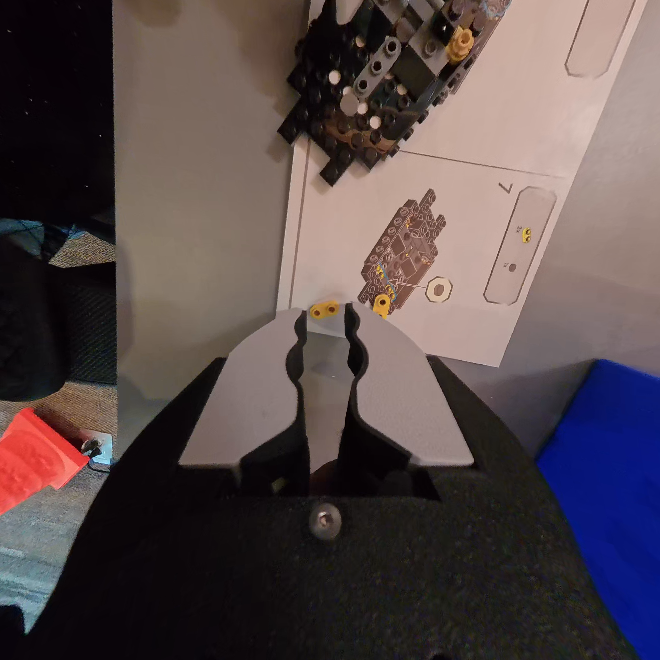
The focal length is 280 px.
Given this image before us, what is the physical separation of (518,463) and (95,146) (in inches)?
11.42

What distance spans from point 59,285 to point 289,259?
0.179m

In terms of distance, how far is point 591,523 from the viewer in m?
0.131

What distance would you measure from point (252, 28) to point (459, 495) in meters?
0.182

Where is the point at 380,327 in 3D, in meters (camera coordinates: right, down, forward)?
(0.020, -0.001, 0.109)

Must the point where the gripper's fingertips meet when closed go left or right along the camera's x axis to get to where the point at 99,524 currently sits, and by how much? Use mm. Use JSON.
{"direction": "left", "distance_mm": 43}

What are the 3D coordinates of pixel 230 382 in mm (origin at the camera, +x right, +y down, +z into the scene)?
(-30, 16, 84)

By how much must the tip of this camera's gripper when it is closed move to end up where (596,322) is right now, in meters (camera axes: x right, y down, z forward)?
(0.143, 0.006, 0.003)

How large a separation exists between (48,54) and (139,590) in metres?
0.228

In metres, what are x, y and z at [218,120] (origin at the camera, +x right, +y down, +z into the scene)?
(-0.052, -0.097, 0.128)

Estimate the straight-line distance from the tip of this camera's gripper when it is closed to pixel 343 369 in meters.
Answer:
0.041

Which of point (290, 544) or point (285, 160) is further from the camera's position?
point (285, 160)

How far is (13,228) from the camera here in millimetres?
311

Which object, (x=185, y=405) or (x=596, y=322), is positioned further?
(x=596, y=322)

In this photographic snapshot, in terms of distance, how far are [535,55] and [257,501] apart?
0.606 feet

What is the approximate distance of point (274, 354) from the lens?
95mm

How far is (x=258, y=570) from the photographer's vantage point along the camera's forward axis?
44mm

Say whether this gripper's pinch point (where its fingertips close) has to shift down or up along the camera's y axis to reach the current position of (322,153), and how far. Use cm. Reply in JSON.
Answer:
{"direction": "up", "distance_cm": 7.2}

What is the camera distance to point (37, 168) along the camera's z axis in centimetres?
19.5

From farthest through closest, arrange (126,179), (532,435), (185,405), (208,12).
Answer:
(532,435), (126,179), (208,12), (185,405)

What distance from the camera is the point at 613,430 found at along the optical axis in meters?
0.133

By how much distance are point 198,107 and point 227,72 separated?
0.064ft

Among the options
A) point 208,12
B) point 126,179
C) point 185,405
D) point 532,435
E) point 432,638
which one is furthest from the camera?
point 532,435

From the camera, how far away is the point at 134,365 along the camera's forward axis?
0.173 m

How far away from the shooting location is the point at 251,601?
41mm

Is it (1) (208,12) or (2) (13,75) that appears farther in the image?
(2) (13,75)

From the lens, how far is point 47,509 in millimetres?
1183
